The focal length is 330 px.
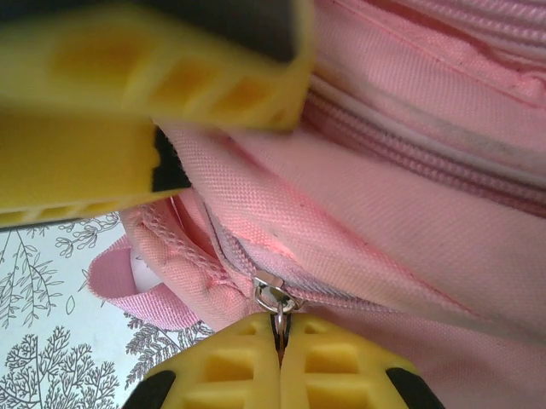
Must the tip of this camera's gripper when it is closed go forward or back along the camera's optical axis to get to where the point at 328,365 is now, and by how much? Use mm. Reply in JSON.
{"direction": "back", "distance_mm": 22}

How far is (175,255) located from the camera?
10.7cm

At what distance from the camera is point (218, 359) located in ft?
0.231

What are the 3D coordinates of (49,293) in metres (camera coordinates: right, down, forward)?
(-0.119, 0.047, 0.173)

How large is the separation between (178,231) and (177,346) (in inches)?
2.92

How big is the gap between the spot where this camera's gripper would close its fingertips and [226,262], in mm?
24

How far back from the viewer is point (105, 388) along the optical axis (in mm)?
148

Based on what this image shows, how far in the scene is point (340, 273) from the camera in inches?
2.75

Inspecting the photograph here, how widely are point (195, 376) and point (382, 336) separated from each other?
0.050 m

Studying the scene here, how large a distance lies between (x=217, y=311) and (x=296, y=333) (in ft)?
0.110

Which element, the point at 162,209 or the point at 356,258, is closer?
the point at 356,258

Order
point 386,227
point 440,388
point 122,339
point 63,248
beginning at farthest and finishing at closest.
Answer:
point 63,248
point 122,339
point 440,388
point 386,227

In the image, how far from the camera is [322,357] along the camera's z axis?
7.1cm

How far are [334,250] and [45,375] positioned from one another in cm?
16.3

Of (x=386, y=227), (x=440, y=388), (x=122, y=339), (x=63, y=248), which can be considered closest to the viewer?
(x=386, y=227)

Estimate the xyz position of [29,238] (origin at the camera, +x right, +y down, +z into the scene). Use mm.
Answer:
(-143, 20, 192)

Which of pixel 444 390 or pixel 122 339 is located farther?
pixel 122 339

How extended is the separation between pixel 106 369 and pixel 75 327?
28 millimetres

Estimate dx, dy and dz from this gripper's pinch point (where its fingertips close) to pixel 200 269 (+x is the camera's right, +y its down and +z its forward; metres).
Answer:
(-0.025, -0.015, 0.012)

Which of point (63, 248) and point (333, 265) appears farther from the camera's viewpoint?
point (63, 248)

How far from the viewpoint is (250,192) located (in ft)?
0.233

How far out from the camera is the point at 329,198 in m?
0.068

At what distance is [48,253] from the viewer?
0.608 feet

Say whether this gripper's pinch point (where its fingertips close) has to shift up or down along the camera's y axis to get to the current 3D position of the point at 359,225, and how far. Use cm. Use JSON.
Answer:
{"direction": "up", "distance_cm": 3.1}

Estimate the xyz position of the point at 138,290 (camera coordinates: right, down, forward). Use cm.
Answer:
(-6.8, 4.3, 16.5)

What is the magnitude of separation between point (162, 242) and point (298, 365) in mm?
63

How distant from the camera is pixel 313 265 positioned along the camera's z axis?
0.072 m
